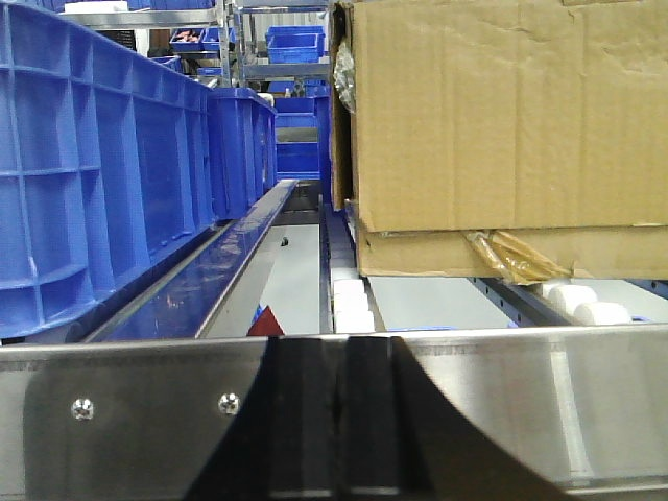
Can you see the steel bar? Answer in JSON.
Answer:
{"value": true}
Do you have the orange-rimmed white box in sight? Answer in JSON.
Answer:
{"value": false}
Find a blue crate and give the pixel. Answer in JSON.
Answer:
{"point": [95, 168]}
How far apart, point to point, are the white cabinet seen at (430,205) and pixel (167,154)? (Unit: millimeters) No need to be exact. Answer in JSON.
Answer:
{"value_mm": null}
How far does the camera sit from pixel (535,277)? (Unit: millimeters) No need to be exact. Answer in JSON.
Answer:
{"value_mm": 359}
